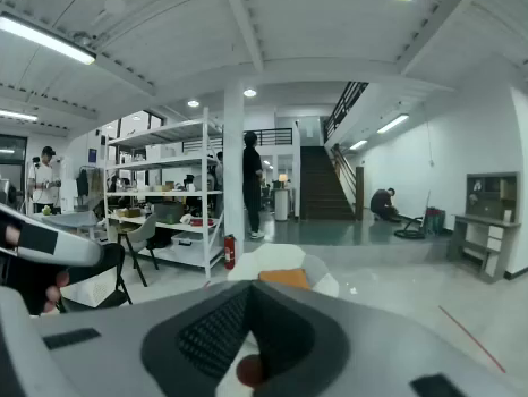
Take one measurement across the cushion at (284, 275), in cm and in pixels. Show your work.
Real span ~ 35.1 cm
Opposite edges: (261, 271), (306, 279)
Span in pixels = sqrt((306 - 261)**2 + (279 - 271)**2) = 46 px
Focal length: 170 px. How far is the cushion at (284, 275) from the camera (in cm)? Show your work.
Distance from the camera = focal length * real span / span in pixels = 170 * 35.1 / 46 = 129.7 cm
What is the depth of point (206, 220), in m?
1.859
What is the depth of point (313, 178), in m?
5.303
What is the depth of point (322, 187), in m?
4.883
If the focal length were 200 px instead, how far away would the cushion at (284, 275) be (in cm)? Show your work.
Distance from the camera = focal length * real span / span in pixels = 200 * 35.1 / 46 = 152.6 cm
